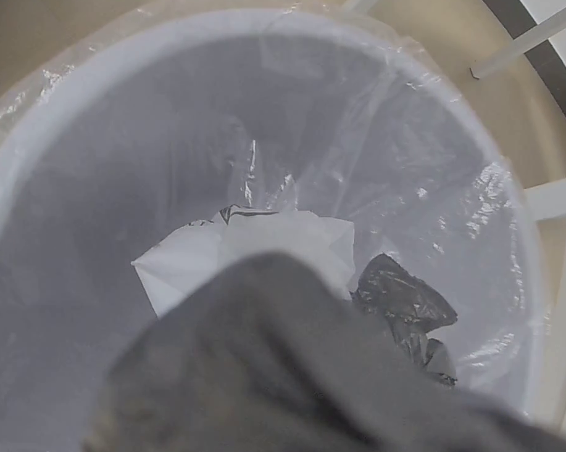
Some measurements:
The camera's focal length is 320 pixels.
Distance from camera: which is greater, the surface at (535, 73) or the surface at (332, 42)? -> the surface at (535, 73)
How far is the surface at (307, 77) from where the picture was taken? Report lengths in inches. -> about 4.8 in
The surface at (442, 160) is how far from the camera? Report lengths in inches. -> about 6.0 in
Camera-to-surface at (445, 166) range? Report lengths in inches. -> about 6.0 in
